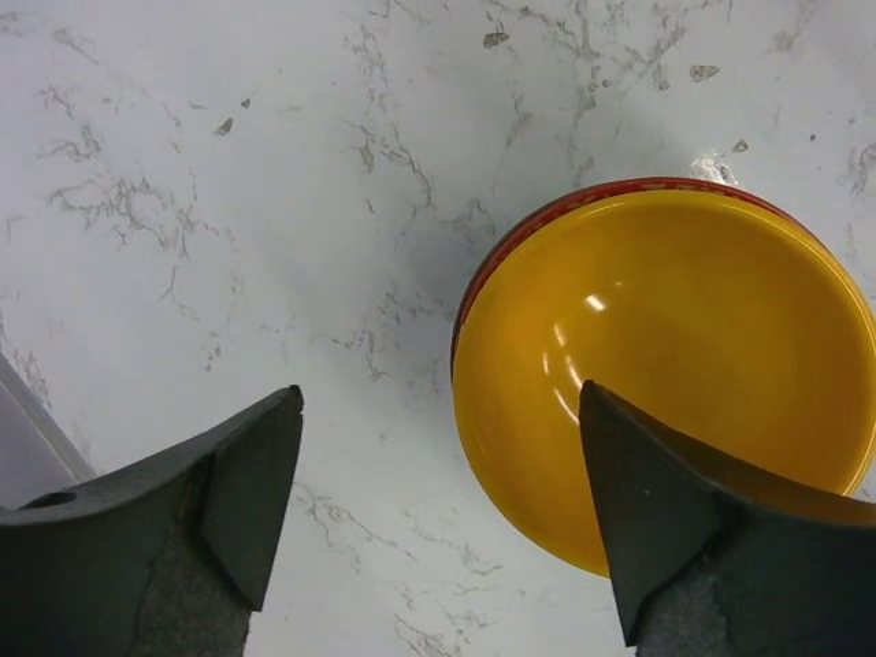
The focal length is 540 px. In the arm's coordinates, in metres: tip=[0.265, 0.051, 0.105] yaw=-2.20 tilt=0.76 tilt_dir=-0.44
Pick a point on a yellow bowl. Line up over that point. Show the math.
Yellow bowl: pixel (698, 301)
Spot straight below the gripper: (443, 391)
Offset right in the picture ≈ 0.077 m
Offset up in the picture ≈ 0.024 m
Picture right, in the arm's axes = (cos(yaw), sin(yaw)) = (cos(-2.20), sin(-2.20)) = (-0.589, -0.808)
Picture up, in the arm's axes = (-sin(yaw), cos(yaw)) = (0.808, -0.589)
Move = offset right × picture right + offset up × picture up = 0.077 × (-0.589, -0.808) + 0.024 × (0.808, -0.589) = (-0.026, -0.076) m
New position = tip + move = (0.265, 0.051) + (-0.026, -0.076) = (0.239, -0.025) m
Distance to move = √((-0.026)² + (-0.076)²) = 0.080 m
Lined up already (within 0.02 m)? 0.080 ≥ 0.02, so no
